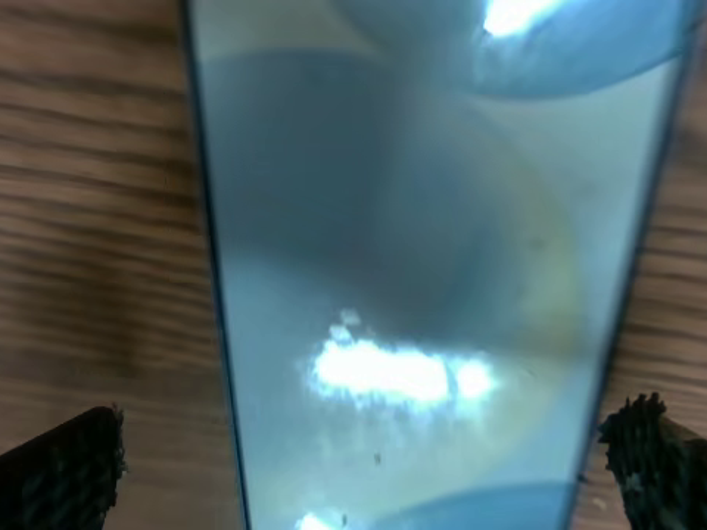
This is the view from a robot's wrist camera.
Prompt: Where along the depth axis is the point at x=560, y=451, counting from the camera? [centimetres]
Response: Roughly 10.5 cm.

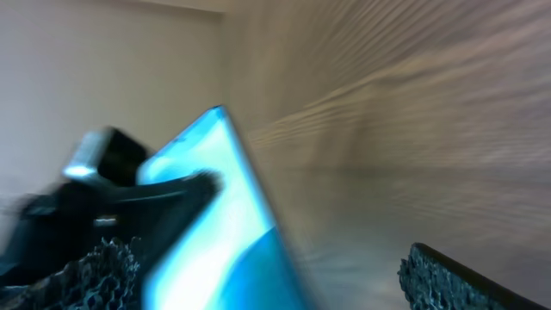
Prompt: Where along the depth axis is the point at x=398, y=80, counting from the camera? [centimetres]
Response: Roughly 20.0 cm.

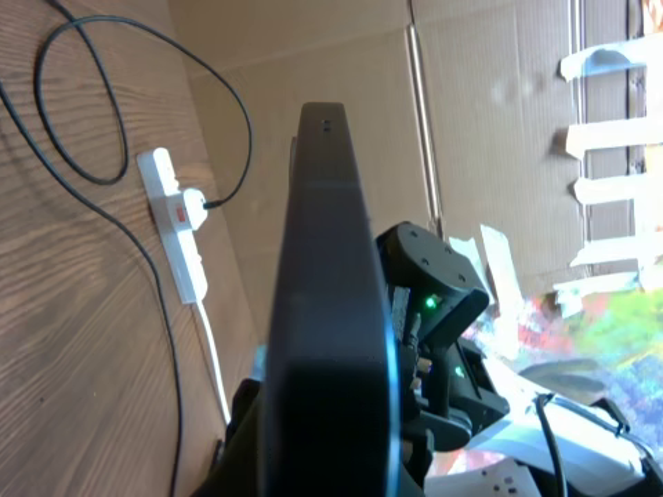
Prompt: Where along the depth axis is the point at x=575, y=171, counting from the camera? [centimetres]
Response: Roughly 94.4 cm.

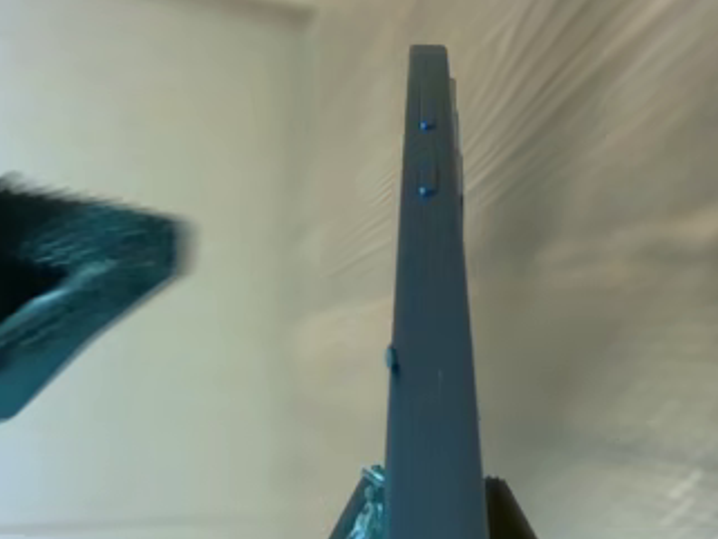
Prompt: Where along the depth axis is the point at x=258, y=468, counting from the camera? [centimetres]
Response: Roughly 87.3 cm.

